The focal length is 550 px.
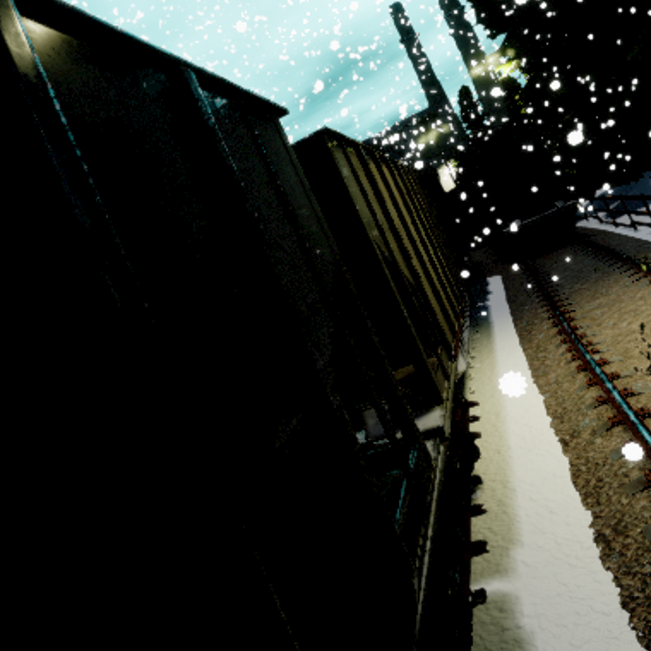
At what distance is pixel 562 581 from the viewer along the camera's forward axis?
16.0 feet

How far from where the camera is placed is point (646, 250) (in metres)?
15.2

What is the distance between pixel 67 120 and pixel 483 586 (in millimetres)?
4961

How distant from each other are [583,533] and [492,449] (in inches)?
85.2

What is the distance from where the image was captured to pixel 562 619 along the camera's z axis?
4.49m

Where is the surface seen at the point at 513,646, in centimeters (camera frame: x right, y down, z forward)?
(134, 229, 437)

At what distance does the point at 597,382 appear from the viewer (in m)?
8.14

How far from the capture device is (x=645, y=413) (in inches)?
265

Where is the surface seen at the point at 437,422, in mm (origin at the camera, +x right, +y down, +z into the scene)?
(965, 810, 5034)

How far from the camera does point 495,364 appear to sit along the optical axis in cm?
1115

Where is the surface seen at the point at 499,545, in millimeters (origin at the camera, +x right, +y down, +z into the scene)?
(1605, 2017, 5537)

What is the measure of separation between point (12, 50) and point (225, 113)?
1.67 m

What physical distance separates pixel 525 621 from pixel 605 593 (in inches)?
26.5

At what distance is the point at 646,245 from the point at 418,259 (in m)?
11.4

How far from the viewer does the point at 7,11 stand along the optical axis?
1454 mm

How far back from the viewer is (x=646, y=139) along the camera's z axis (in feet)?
71.4

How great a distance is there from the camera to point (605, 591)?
15.3ft
